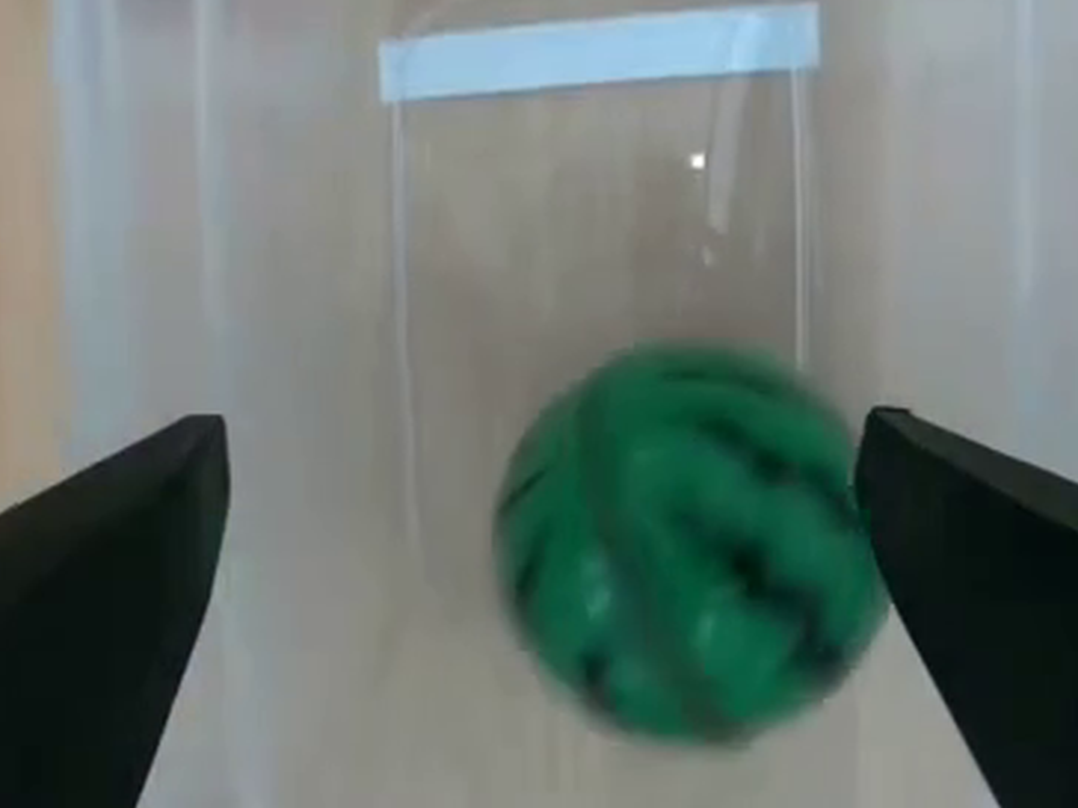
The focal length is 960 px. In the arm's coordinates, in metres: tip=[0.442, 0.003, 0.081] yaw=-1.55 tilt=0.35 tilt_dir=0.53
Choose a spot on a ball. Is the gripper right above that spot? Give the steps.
Ball: pixel (688, 537)
Where the gripper would land: (573, 363)
Gap right in the picture ≈ 0.020 m
Gap up in the picture ≈ -0.018 m
Picture right, in the arm's axes = (cos(yaw), sin(yaw)) = (cos(-1.55), sin(-1.55)) = (0.021, -1.000)
Picture up, in the arm's axes = (-sin(yaw), cos(yaw)) = (1.000, 0.021)
Move = gap right * picture right + gap up * picture up = 0.020 * (0.021, -1.000) + (-0.018) * (1.000, 0.021) = (-0.018, -0.020) m
New position = tip + move = (0.442, 0.003) + (-0.018, -0.020) = (0.424, -0.017) m
Distance to move = sqrt((-0.018)^2 + (-0.020)^2) = 0.027 m
Lined up (within 0.02 m)? 0.027 >= 0.02, so no
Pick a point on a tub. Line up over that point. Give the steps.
Tub: pixel (238, 105)
Where the gripper would land: (573, 363)
Gap right in the picture ≈ -0.068 m
Gap up in the picture ≈ 0.051 m
Picture right, in the arm's axes = (cos(yaw), sin(yaw)) = (cos(-1.55), sin(-1.55)) = (0.021, -1.000)
Picture up, in the arm's axes = (-sin(yaw), cos(yaw)) = (1.000, 0.021)
Move = gap right * picture right + gap up * picture up = -0.068 * (0.021, -1.000) + 0.051 * (1.000, 0.021) = (0.050, 0.069) m
New position = tip + move = (0.442, 0.003) + (0.050, 0.069) = (0.492, 0.072) m
Distance to move = sqrt(0.050^2 + 0.069^2) = 0.085 m
Lined up before moving (within 0.02 m)? 0.085 >= 0.02, so no
